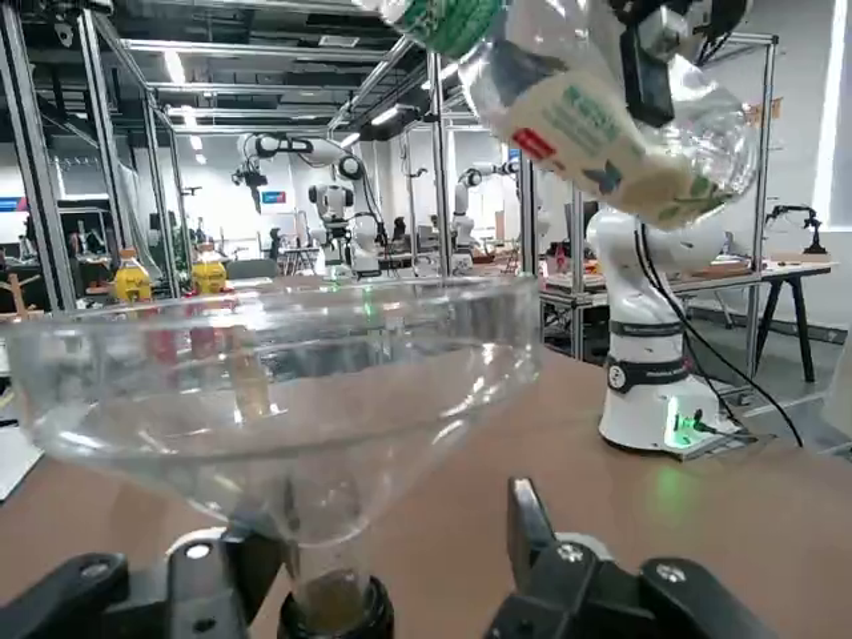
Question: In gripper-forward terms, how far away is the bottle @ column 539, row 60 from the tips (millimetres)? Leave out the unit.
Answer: 166

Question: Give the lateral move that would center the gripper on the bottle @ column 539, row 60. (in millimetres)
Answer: right: 70

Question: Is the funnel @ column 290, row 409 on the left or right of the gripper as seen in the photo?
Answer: left

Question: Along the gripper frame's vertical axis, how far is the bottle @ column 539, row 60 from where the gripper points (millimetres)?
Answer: up: 185

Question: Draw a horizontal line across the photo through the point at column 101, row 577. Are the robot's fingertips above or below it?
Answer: above

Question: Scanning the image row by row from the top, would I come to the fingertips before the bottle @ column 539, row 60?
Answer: no

